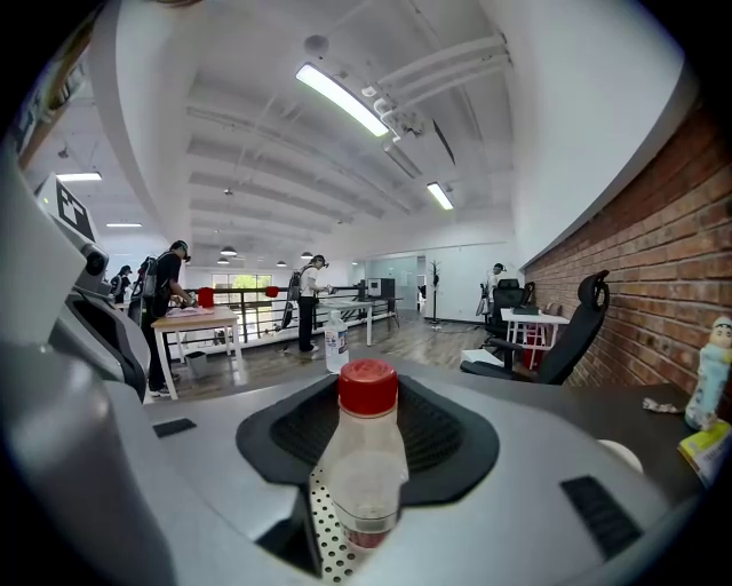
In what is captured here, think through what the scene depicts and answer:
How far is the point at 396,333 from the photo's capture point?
12.208ft

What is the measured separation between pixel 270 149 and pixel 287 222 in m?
2.954

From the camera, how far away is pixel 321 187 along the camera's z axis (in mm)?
3903

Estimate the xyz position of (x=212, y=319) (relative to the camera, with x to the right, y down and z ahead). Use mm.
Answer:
(-1397, 251, 1219)

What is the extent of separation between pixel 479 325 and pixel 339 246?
208.42 inches

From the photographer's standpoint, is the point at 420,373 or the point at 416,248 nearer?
the point at 420,373

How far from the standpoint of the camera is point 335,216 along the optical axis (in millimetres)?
5394

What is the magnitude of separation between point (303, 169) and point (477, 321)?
220.85 inches

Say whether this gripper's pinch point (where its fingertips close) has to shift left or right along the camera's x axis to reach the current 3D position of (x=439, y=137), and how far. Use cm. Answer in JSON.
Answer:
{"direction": "right", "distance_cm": 85.4}

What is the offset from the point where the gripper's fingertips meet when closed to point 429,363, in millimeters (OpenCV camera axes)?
(834, 923, 2077)

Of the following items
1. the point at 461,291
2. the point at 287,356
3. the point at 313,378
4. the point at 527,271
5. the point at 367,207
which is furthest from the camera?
the point at 367,207

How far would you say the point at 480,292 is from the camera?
4018 millimetres

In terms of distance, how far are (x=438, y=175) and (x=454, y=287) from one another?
9.563 ft

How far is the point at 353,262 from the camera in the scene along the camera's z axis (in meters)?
5.906

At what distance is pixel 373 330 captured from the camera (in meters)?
4.033

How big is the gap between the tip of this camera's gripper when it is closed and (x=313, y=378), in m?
0.458

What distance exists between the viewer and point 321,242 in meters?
5.926

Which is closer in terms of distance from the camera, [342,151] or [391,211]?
[342,151]

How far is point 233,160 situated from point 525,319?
4996 mm

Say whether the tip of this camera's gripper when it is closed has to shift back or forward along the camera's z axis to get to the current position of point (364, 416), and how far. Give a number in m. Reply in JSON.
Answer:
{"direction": "back", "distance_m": 0.023}

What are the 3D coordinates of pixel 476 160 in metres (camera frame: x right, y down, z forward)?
(1.860, -2.268, 2.272)

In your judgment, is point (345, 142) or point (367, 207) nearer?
point (345, 142)

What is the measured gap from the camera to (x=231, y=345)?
224.6cm

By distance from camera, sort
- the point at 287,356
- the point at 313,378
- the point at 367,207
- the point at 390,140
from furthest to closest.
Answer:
the point at 367,207 → the point at 287,356 → the point at 390,140 → the point at 313,378

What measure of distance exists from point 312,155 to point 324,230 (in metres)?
3.393

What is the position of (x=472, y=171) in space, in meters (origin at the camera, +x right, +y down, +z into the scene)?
(1.961, -2.274, 2.569)

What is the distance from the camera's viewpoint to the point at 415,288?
17.318 feet
